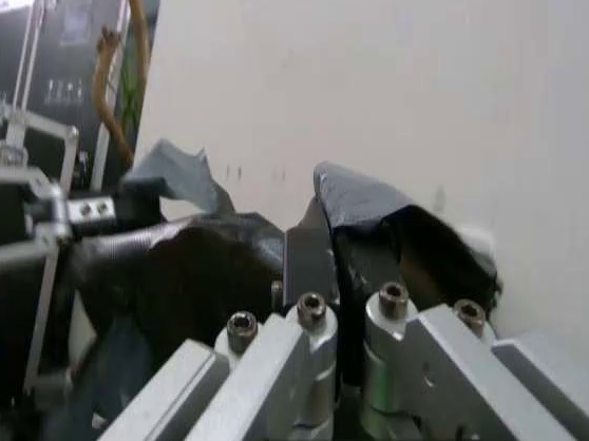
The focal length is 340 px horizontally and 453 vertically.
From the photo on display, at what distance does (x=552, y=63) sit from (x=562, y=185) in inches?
4.91

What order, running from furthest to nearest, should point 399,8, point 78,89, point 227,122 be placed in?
point 78,89, point 227,122, point 399,8

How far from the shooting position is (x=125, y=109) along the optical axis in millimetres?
1252

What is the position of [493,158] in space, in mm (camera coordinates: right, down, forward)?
(278, -65, 478)

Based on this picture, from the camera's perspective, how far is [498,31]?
0.492 metres

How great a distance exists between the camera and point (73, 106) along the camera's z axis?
149.8 cm

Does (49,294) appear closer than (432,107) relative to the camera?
No

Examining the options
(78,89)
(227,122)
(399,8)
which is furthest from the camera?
(78,89)

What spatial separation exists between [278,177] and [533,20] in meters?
0.428

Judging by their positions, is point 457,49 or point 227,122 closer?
point 457,49

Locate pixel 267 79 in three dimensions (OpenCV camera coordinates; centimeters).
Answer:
(-5.4, -20.9, 67.6)

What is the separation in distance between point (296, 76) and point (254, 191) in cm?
18.1

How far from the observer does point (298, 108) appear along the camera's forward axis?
0.636 m

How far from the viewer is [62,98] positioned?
60.81 inches

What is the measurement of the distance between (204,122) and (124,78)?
734mm

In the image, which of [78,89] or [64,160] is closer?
[64,160]

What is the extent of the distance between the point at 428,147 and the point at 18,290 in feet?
3.968

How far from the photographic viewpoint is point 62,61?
62.06 inches

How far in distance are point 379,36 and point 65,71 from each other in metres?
1.576

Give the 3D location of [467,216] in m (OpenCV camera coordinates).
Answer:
(0.244, -0.004, 0.486)

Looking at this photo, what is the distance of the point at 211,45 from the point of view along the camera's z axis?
0.757 m

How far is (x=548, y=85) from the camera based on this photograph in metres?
0.456

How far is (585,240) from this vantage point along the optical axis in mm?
421
